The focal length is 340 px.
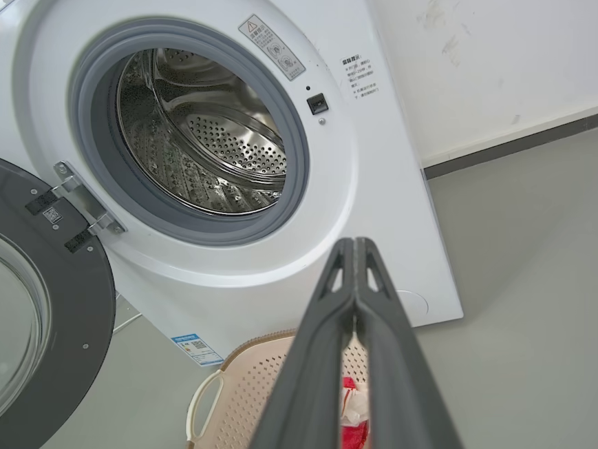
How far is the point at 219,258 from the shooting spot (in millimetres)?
627

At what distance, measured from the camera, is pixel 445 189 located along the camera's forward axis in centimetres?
98.9

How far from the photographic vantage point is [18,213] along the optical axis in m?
0.516

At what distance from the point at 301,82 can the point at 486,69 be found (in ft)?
2.318

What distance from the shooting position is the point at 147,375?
3.164 feet

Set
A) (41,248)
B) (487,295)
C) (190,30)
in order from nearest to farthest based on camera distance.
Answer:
(190,30) < (41,248) < (487,295)

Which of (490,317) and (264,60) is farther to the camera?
(490,317)

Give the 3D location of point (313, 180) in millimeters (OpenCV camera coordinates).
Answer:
(21, -64, 501)

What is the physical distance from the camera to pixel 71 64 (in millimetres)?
476

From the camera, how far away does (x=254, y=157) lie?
910 millimetres

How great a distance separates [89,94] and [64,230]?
0.206 m

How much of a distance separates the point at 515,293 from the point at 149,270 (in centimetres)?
69.4

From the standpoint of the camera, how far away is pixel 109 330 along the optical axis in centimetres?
60.0

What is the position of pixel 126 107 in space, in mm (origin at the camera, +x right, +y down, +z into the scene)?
(-268, -184, 573)

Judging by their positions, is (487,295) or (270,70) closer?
(270,70)

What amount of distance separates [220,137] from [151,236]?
36.6 centimetres

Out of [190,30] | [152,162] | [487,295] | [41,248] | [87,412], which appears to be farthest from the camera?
[87,412]

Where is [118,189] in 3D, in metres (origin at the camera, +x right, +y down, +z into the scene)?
(-0.286, -0.055, 0.585)

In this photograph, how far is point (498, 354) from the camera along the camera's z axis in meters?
0.546

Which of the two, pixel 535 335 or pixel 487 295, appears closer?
pixel 535 335

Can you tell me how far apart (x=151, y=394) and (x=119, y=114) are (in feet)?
2.252

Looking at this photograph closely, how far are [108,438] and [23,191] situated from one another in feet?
2.109

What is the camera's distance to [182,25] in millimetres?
414
